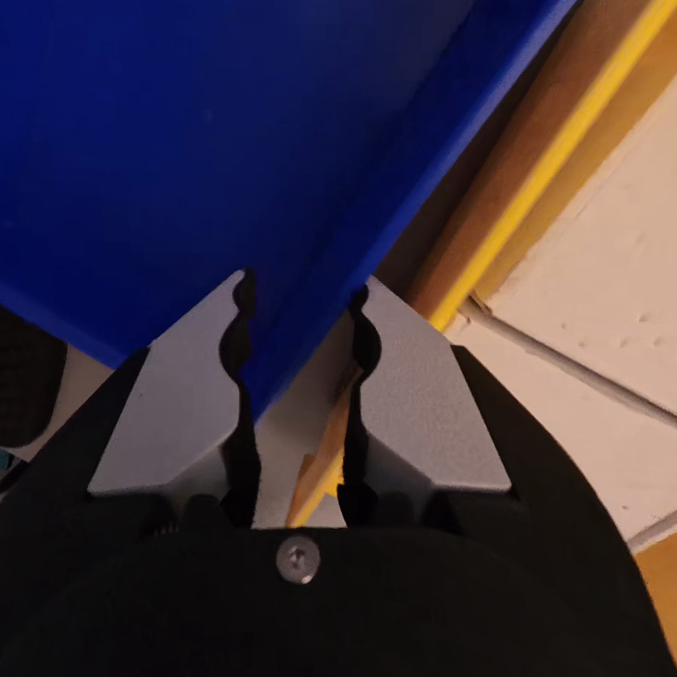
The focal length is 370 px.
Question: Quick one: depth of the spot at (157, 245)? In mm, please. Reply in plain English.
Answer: Along the camera's viewing axis, the spot at (157, 245) is 218 millimeters out.

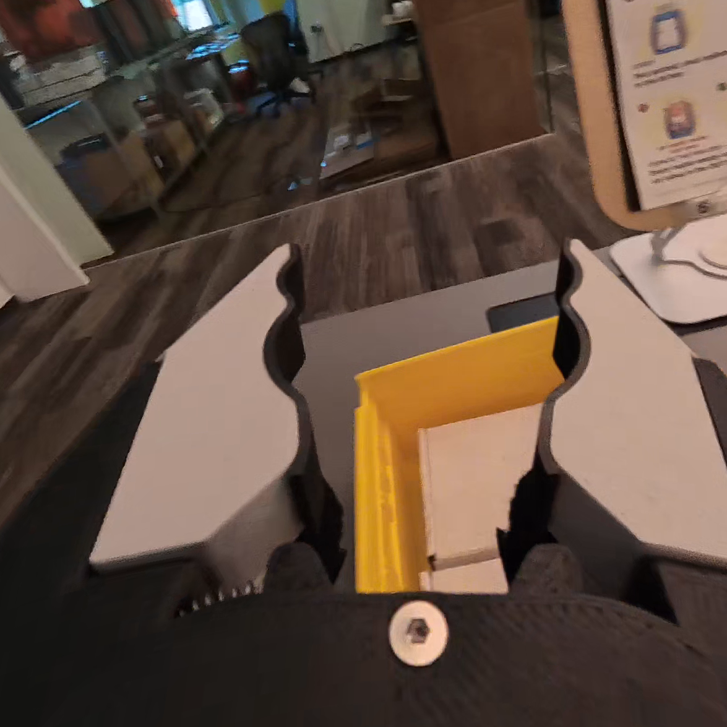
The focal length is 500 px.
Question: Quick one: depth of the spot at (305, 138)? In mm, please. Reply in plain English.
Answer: Along the camera's viewing axis, the spot at (305, 138) is 3973 millimeters out.

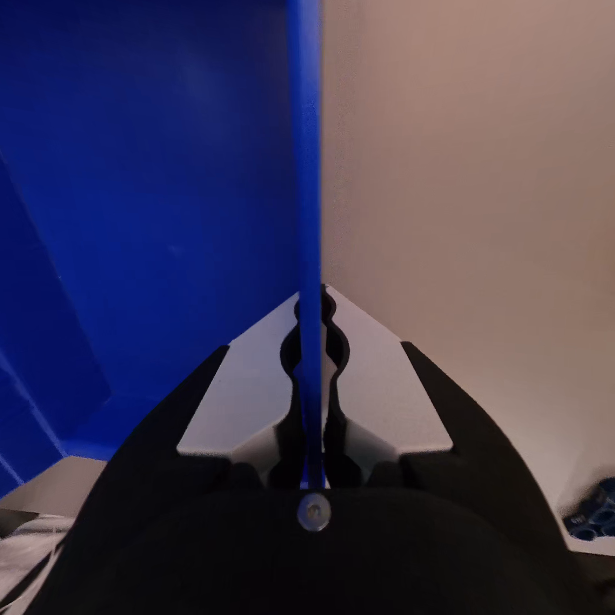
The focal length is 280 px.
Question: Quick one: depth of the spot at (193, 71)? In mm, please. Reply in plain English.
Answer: Along the camera's viewing axis, the spot at (193, 71) is 134 millimeters out.

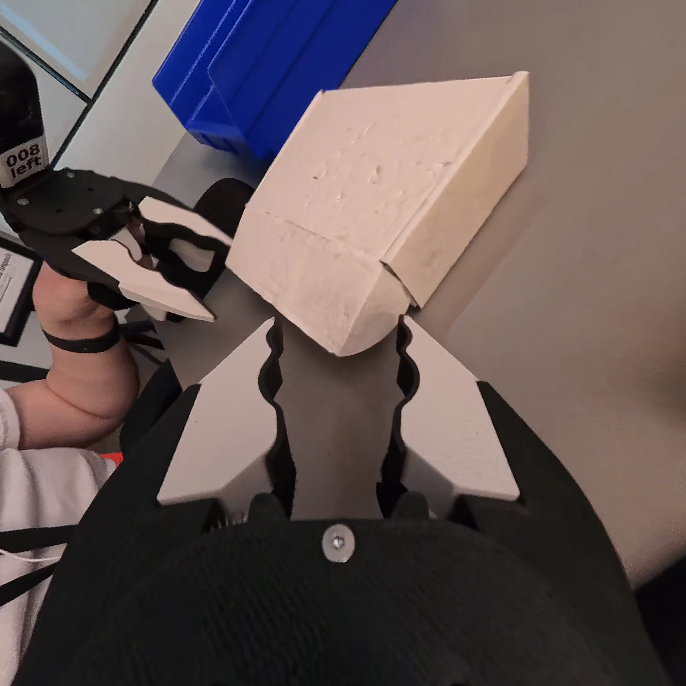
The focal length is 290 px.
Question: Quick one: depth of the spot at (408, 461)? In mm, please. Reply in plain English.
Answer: Along the camera's viewing axis, the spot at (408, 461) is 70 millimeters out.

